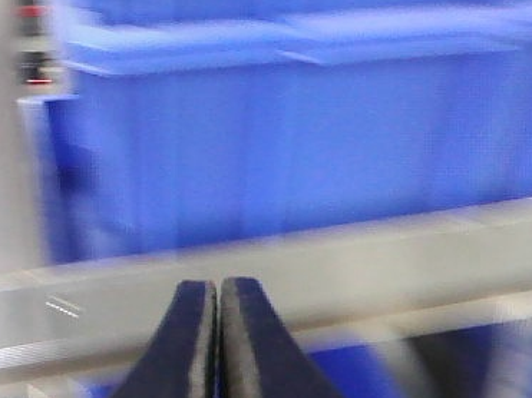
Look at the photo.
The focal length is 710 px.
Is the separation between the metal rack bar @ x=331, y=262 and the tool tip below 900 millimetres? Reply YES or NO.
YES
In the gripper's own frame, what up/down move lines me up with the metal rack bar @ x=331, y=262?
down by 184 millimetres
